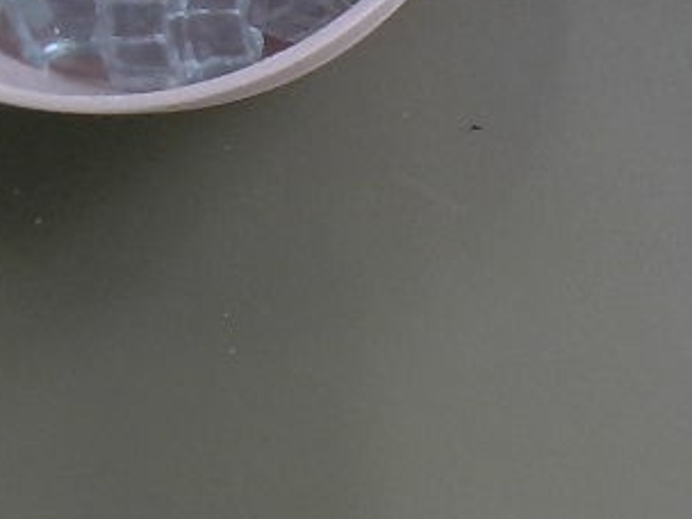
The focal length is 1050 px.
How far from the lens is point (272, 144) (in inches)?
13.59

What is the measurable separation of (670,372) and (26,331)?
207mm

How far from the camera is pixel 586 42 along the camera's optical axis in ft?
1.082

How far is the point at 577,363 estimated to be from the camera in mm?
325

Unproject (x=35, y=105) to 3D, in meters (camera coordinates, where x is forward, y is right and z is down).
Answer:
(0.255, -0.069, -0.034)

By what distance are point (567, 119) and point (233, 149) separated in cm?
10.6

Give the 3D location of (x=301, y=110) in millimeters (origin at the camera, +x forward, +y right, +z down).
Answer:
(344, -13, -47)

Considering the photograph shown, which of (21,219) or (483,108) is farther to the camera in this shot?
(21,219)

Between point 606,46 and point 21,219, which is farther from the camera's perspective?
point 21,219

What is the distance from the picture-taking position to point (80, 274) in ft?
1.161

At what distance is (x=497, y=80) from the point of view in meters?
0.334

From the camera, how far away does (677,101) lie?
32.4 cm

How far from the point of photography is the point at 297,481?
0.339 metres

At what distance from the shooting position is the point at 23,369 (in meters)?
0.356

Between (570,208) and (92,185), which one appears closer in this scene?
(570,208)

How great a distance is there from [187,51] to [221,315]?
8.9 cm

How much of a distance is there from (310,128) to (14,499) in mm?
154

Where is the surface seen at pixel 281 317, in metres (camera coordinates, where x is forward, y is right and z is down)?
(0.342, -0.020, 0.019)

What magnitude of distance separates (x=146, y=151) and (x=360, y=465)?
0.397 feet

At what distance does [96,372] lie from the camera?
35.2cm

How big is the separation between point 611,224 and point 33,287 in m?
0.186
